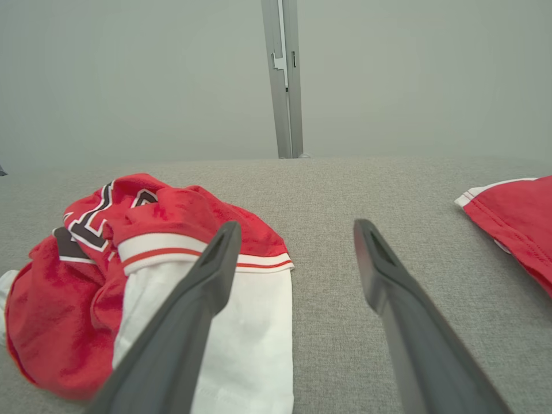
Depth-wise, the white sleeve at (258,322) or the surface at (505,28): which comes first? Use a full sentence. Of the white sleeve at (258,322) and the surface at (505,28), nearest the camera position is the white sleeve at (258,322).
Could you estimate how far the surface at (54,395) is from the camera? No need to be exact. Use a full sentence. The distance between the camera and the surface at (54,395) comes out to 188 mm.
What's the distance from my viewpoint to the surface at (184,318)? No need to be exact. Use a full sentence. The z-distance from the camera to the surface at (184,318) is 71 mm.
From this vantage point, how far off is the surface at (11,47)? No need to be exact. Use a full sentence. In camera coordinates, the surface at (11,47) has a depth of 686 mm.
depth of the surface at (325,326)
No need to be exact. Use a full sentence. From the look of it, the surface at (325,326) is 204 mm from the camera.
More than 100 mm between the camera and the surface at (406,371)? No.
